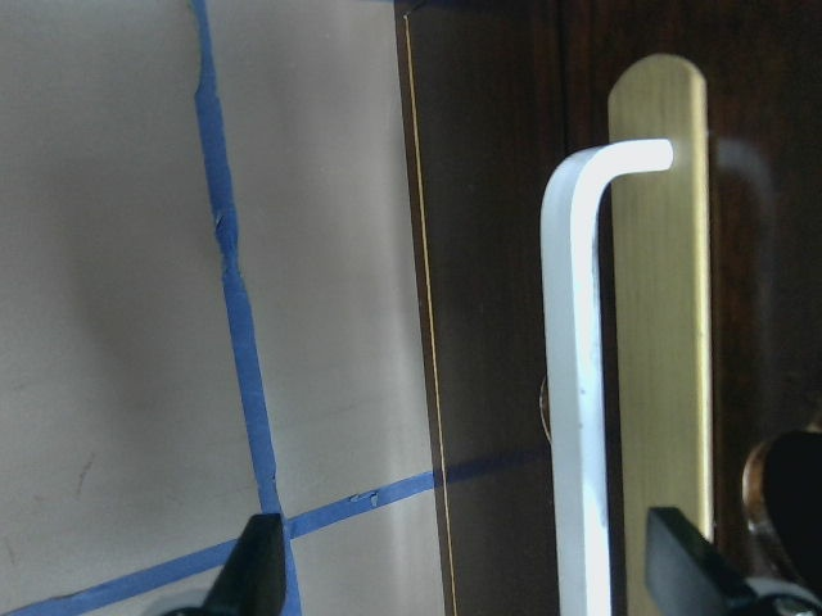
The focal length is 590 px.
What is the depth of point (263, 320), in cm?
26.3
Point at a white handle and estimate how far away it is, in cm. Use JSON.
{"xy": [578, 386], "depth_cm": 14.5}
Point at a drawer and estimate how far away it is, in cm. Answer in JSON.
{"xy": [501, 257], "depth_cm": 22.7}
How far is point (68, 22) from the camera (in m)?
0.219
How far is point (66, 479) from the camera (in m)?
0.234
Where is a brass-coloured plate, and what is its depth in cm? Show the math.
Location: (662, 257)
Opposite edges: (617, 336), (711, 333)
Span in the image = √((711 - 617)² + (336 - 333)²) = 94 px
Actual span ≈ 2.5 cm
Depth = focal length · actual span / span in the image = 590 · 2.5 / 94 = 15.7 cm
